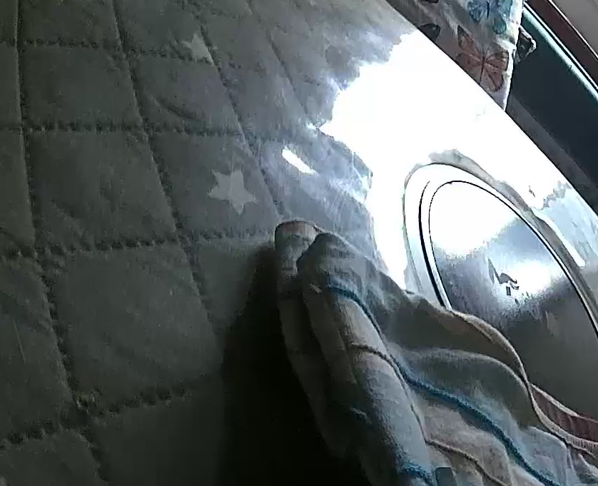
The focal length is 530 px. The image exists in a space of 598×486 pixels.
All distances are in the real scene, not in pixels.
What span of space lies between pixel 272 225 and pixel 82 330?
0.10 meters

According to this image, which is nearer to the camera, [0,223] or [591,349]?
[0,223]

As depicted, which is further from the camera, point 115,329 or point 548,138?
point 548,138

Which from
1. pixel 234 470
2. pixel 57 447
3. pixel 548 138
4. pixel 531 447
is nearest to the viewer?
pixel 57 447

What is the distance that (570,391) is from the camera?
1.071ft

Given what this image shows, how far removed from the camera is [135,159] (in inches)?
8.02

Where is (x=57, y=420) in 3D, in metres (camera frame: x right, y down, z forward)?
(-0.068, 0.044, 0.130)

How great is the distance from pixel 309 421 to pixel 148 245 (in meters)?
0.09

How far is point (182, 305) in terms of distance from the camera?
17.8 centimetres

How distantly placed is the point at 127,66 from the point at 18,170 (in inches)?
3.43

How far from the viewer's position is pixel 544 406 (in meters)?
0.28

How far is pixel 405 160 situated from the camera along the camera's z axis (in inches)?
13.89

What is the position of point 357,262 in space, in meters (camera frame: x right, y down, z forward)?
(0.021, 0.007, 0.191)

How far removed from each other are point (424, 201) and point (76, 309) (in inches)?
9.42

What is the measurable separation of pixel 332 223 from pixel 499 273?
0.15 meters

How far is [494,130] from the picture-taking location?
0.53 metres

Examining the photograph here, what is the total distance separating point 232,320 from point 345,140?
0.16 metres

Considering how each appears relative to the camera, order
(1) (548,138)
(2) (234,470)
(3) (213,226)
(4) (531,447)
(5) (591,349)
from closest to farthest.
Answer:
(2) (234,470) → (3) (213,226) → (4) (531,447) → (5) (591,349) → (1) (548,138)

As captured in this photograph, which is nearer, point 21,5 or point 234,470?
point 234,470

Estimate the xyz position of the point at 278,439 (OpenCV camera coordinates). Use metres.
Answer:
(-0.008, 0.065, 0.169)

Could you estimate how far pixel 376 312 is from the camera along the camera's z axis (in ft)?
0.61

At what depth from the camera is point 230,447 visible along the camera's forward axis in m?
0.16

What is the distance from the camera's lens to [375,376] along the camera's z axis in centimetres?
14.0
